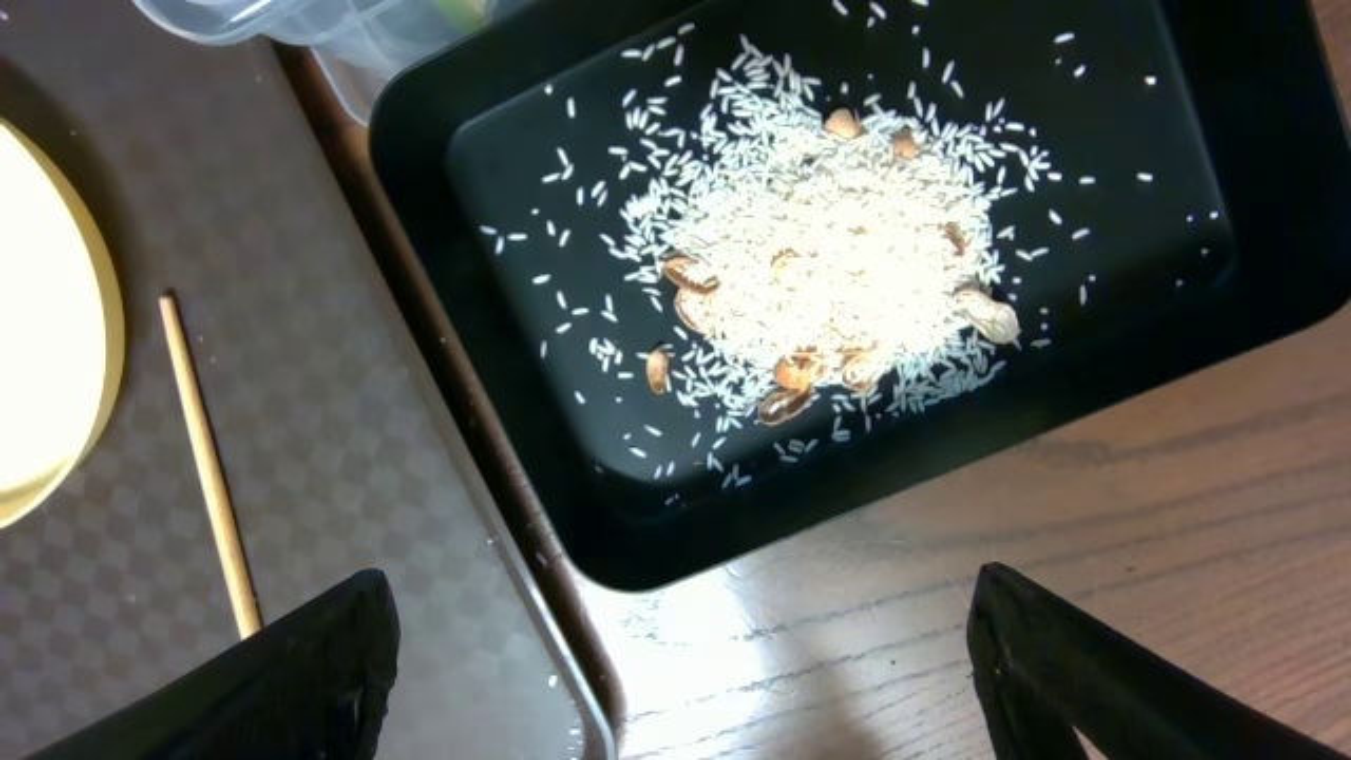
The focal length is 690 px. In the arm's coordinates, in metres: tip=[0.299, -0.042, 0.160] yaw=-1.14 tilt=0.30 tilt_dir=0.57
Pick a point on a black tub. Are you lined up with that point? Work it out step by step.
Black tub: pixel (1212, 260)
Going straight down, the gripper lands at: (690, 409)
Offset right in the picture ≈ 0.187 m
Offset up in the picture ≈ 0.058 m
Picture right, in the arm's axes = (cos(yaw), sin(yaw)) = (cos(-1.14), sin(-1.14)) = (0.418, -0.909)
Picture up, in the arm's axes = (-sin(yaw), cos(yaw)) = (0.909, 0.418)
Move = offset right * picture right + offset up * picture up = 0.187 * (0.418, -0.909) + 0.058 * (0.909, 0.418) = (0.131, -0.146) m
Target = tip + move = (0.299, -0.042) + (0.131, -0.146) = (0.430, -0.188) m
Length of the move = sqrt(0.131^2 + (-0.146)^2) = 0.196 m
Lined up (within 0.02 m)? 0.196 >= 0.02, so no
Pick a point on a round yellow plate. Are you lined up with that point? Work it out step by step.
Round yellow plate: pixel (64, 330)
Going straight down, the gripper lands at: (690, 409)
Offset right in the picture ≈ -0.249 m
Offset up in the picture ≈ 0.028 m
Picture right, in the arm's axes = (cos(yaw), sin(yaw)) = (cos(-1.14), sin(-1.14)) = (0.418, -0.909)
Picture up, in the arm's axes = (-sin(yaw), cos(yaw)) = (0.909, 0.418)
Move = offset right * picture right + offset up * picture up = -0.249 * (0.418, -0.909) + 0.028 * (0.909, 0.418) = (-0.079, 0.238) m
Target = tip + move = (0.299, -0.042) + (-0.079, 0.238) = (0.220, 0.196) m
Length of the move = sqrt((-0.079)^2 + 0.238^2) = 0.251 m
Lined up (within 0.02 m)? 0.251 >= 0.02, so no
